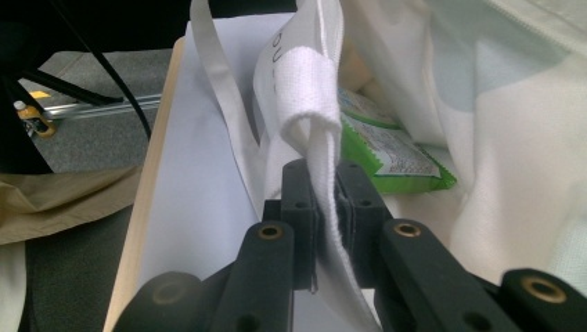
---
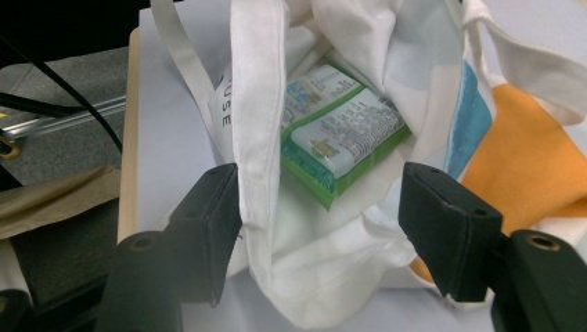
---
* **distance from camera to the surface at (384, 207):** 17cm.
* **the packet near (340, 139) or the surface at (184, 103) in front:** The packet near (340, 139).
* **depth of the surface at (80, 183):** 37cm.
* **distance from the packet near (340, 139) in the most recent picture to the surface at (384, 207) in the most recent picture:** 6cm.
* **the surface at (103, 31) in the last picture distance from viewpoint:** 118cm.
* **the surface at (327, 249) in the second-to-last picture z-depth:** 8cm.
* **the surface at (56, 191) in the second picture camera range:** 37cm.
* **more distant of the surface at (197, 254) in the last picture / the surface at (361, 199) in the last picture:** The surface at (361, 199) in the last picture.
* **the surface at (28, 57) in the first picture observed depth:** 36cm.
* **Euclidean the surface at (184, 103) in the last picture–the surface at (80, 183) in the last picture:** 19cm.
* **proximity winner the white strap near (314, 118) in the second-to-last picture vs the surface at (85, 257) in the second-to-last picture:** The white strap near (314, 118) in the second-to-last picture.
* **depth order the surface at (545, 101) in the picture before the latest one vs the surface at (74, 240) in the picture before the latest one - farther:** The surface at (74, 240) in the picture before the latest one.
